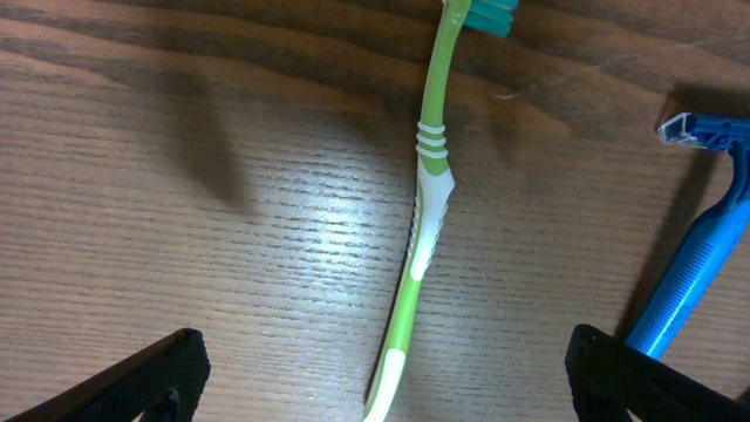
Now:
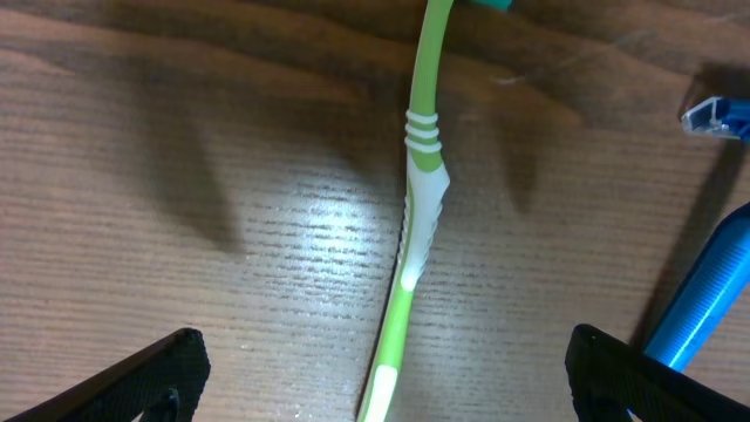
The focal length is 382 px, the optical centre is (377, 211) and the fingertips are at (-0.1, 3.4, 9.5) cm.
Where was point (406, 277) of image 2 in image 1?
[415, 269]
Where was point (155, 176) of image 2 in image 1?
[194, 176]
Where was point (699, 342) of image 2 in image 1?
[675, 329]
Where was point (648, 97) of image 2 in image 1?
[628, 112]
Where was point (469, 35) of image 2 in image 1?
[473, 57]
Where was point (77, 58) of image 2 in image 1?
[133, 73]
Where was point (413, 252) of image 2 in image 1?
[421, 247]
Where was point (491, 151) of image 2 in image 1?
[491, 158]
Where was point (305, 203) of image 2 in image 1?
[325, 202]
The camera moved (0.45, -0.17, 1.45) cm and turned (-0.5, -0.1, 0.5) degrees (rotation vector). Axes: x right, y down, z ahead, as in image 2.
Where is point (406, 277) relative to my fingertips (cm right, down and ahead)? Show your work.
In image 1: (415, 269)
Lens distortion: small
Corrected for the turn = (415, 269) rotated by (0.5, 0.1, -0.5) degrees = (416, 265)
Shift in y = 265 - 277 = -12 px
Pixels from centre = 265 - 211 = 54 px
Depth = (focal length * move down - pixels from centre * move ahead) / shift = (382 * (-0.17) - 54 * 1.45) / (-12) = (-64.94 - 78.3) / (-12) = -143.24 / (-12) = 11.9 cm
Right of the camera = (x - centre x) * depth / focal length = (406 - 377) * 11.9 / 382 = 0.9 cm
Down from the camera = (y - centre y) * depth / focal length = (277 - 211) * 11.9 / 382 = 2.1 cm
Offset = (right, down, depth) - fingertips = (0.9, 2.1, 11.9) - (-0.1, 3.4, 9.5) = (1.0, -1.3, 2.4) cm
If I closed now, would that point be between the fingertips? no
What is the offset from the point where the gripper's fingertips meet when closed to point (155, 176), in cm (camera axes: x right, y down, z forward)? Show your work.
In image 1: (194, 176)
Lens distortion: small
Corrected for the turn = (194, 176) rotated by (0.5, 0.1, -0.5) degrees = (194, 174)
Shift in x = 194 - 155 = 39 px
Pixels from centre = 194 - 377 = -183 px
Depth = (focal length * move right - pixels from centre * move ahead) / shift = (382 * 0.45 - (-183) * 1.45) / 39 = (171.9 - (-265.35)) / 39 = 437.25 / 39 = 11.2 cm
Right of the camera = (x - centre x) * depth / focal length = (155 - 377) * 11.2 / 382 = -6.5 cm
Down from the camera = (y - centre y) * depth / focal length = (176 - 211) * 11.2 / 382 = -1.0 cm
Offset = (right, down, depth) - fingertips = (-6.5, -1.0, 11.2) - (-0.1, 3.4, 9.5) = (-6.4, -4.4, 1.7) cm
If I closed now, would that point be between the fingertips? no
